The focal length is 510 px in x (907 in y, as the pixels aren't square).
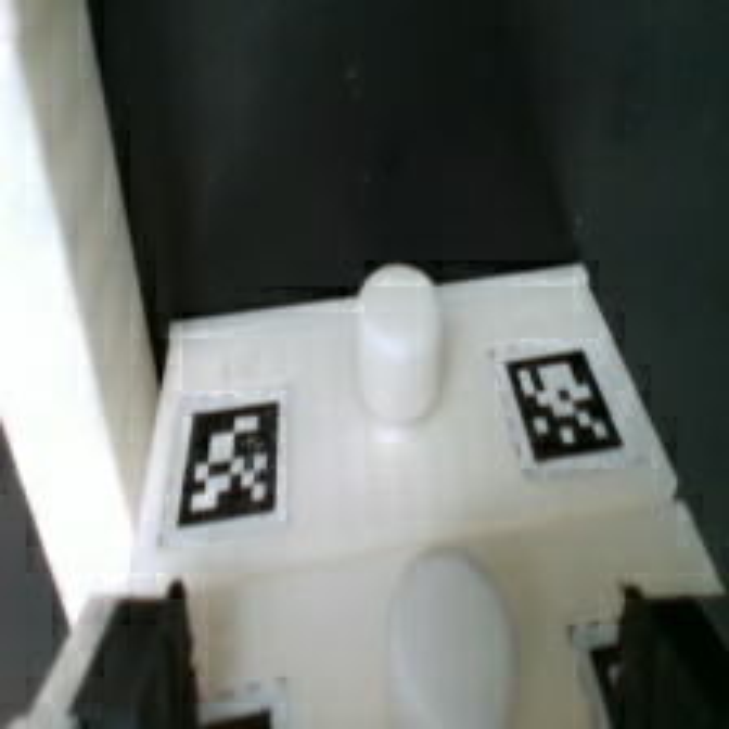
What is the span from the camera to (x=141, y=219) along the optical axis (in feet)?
0.408

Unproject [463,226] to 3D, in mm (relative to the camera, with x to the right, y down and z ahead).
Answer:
(25, -20, 136)

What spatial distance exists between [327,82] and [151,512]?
2.58 inches

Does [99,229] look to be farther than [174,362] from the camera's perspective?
No

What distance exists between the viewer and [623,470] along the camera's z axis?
115 millimetres

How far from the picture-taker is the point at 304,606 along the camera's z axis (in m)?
0.090

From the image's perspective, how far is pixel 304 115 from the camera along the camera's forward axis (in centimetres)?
12.0

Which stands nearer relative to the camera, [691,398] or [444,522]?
[444,522]

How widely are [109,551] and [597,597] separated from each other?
106mm

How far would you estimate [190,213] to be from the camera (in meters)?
0.125

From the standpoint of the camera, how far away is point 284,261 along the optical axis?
0.436 feet

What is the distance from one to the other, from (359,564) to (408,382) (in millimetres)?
27

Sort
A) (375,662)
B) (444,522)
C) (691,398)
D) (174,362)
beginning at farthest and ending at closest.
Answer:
(691,398) → (174,362) → (444,522) → (375,662)

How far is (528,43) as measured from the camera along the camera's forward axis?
0.121 meters

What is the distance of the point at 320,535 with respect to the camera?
0.104m

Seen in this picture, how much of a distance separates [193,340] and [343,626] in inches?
2.65

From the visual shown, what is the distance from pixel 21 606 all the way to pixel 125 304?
84 millimetres

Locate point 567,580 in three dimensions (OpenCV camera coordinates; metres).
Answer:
(0.036, 0.023, 0.093)

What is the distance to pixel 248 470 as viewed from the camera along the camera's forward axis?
4.57 inches

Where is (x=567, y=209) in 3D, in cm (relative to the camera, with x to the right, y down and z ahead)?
(5.3, -2.2, 13.8)

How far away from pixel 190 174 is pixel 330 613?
0.226ft

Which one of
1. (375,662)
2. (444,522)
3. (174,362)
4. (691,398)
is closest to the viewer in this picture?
(375,662)

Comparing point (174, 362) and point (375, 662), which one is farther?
point (174, 362)
